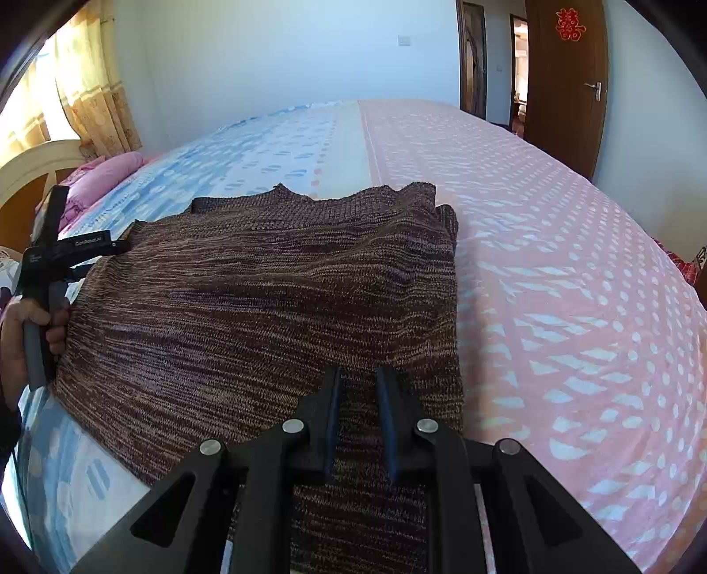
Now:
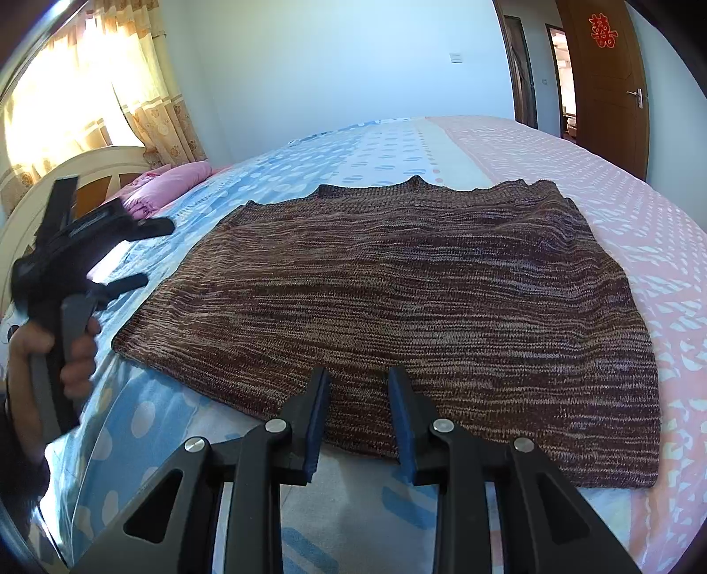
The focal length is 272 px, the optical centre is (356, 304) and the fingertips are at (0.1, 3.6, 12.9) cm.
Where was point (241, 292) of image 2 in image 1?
[99, 333]
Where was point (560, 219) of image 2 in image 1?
[401, 250]
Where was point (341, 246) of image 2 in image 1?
[175, 283]
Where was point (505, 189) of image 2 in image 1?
[358, 201]
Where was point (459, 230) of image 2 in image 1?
[279, 263]
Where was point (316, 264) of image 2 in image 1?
[147, 305]
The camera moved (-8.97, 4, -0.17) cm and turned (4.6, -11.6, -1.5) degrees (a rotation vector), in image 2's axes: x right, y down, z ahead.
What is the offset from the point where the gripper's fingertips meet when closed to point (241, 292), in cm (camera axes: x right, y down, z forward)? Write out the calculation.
Same point in image 1: (99, 333)
Lens distortion: too large to triangulate
Estimated depth ≈ 18.7 cm
Right of the camera ≈ -8.5 cm
Down from the camera ≈ -0.8 cm
Offset = (right, down, depth) - fingertips = (-8.5, -0.8, 18.7) - (0.1, 3.6, 12.9) = (-8.6, -4.4, 5.8) cm
If I closed now, would that point be between the fingertips? no
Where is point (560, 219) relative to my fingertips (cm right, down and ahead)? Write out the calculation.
Same point in image 1: (401, 250)
Lens distortion: too large to triangulate
Estimated depth ≈ 15.9 cm
Right of the camera ≈ 15.8 cm
Down from the camera ≈ -6.6 cm
Offset = (right, down, depth) - fingertips = (15.8, -6.6, 15.9) - (0.1, 3.6, 12.9) = (15.7, -10.2, 3.0) cm
If I closed now, would that point be between the fingertips? no
